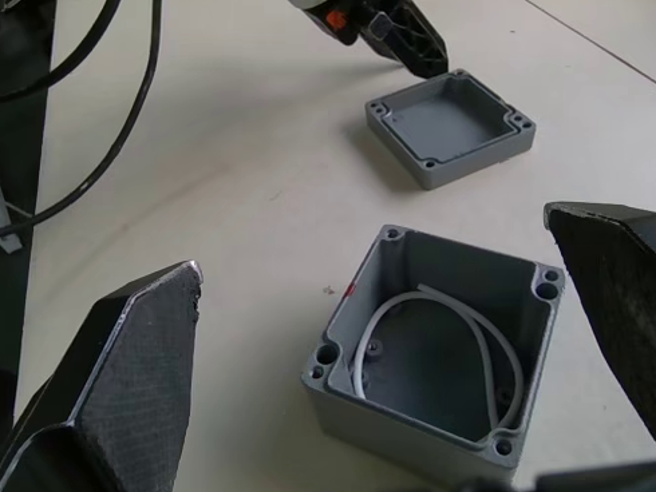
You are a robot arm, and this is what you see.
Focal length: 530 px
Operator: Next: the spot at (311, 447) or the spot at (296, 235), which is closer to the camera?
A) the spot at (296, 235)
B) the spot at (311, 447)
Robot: B
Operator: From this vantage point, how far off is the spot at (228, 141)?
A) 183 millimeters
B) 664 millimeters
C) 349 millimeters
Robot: C
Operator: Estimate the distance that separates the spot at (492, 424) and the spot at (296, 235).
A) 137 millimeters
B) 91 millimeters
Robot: A
